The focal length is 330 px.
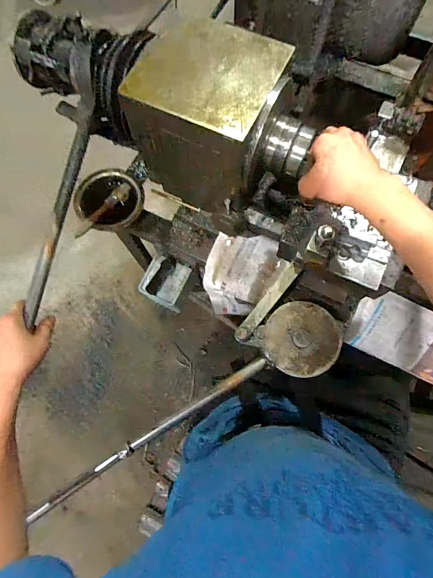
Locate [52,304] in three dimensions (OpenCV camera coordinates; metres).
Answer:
(-0.673, 0.066, 1.338)

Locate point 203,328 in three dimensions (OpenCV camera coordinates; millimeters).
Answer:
(-53, 161, 1346)

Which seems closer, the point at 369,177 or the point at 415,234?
the point at 415,234

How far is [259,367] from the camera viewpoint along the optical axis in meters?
0.438

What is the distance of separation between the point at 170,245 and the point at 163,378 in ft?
2.569

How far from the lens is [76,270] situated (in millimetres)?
1407

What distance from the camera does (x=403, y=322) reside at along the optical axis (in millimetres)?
569

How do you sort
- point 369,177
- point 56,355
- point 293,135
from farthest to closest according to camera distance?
point 56,355
point 293,135
point 369,177

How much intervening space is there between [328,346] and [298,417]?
195 mm

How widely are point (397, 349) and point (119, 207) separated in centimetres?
59.8

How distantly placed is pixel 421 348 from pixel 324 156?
406mm

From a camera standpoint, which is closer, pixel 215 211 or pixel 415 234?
pixel 415 234

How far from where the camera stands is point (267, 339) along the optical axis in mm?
438

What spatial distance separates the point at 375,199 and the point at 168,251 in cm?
44.9

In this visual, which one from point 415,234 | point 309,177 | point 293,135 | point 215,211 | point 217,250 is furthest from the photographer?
point 217,250

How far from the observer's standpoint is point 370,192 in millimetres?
340

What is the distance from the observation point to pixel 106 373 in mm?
1402

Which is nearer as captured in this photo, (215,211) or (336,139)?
(336,139)

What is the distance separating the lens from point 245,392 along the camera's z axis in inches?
23.93

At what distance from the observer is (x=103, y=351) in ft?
4.585

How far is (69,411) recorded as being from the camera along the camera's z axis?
4.372ft

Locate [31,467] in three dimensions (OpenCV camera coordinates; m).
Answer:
(-0.711, 0.685, 1.253)

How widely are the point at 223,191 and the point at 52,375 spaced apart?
1181mm
